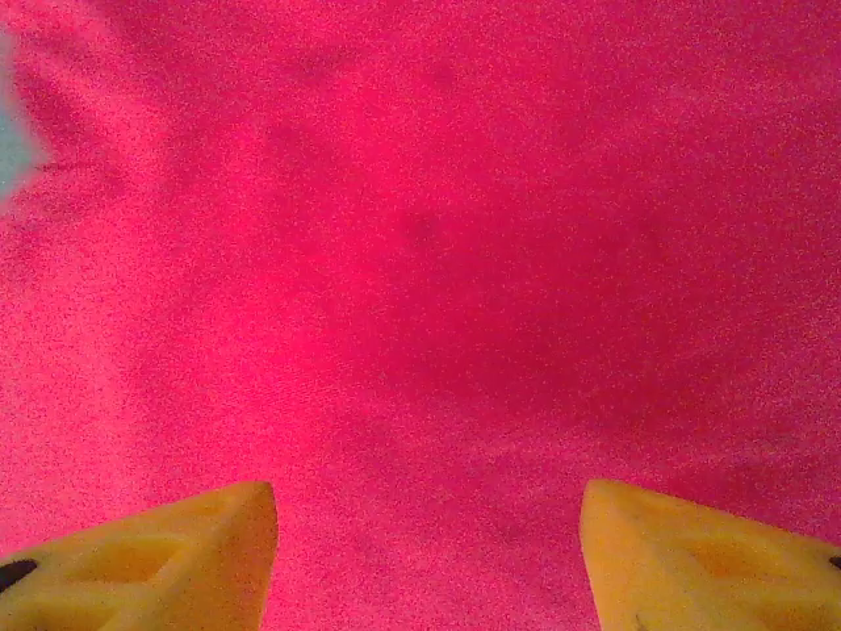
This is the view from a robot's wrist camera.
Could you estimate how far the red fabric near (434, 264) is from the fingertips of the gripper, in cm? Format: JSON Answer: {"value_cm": 4.8}
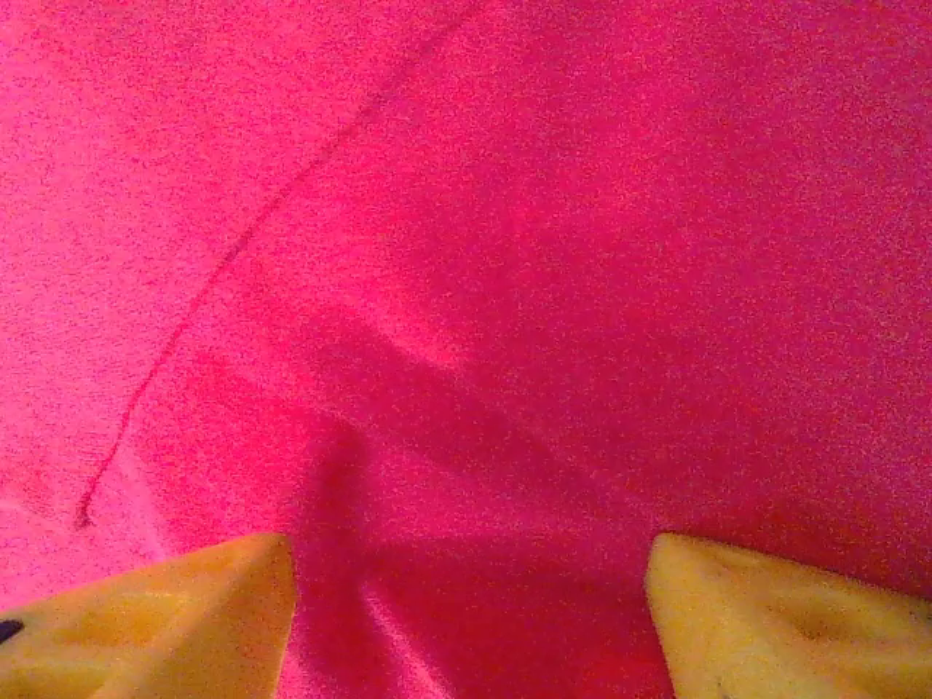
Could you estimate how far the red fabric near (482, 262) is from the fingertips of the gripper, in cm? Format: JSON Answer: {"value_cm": 4.8}
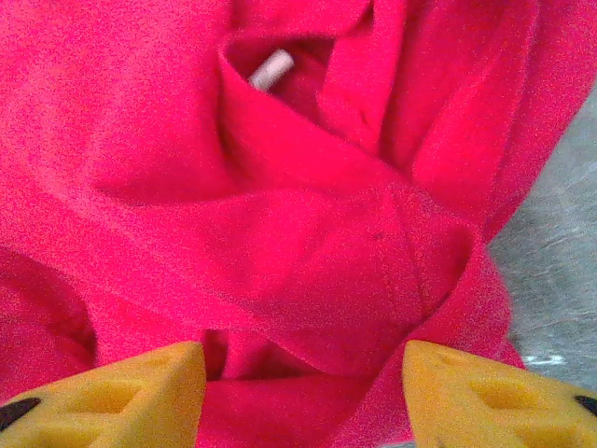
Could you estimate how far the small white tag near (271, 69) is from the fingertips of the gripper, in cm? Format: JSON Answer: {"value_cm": 9.9}
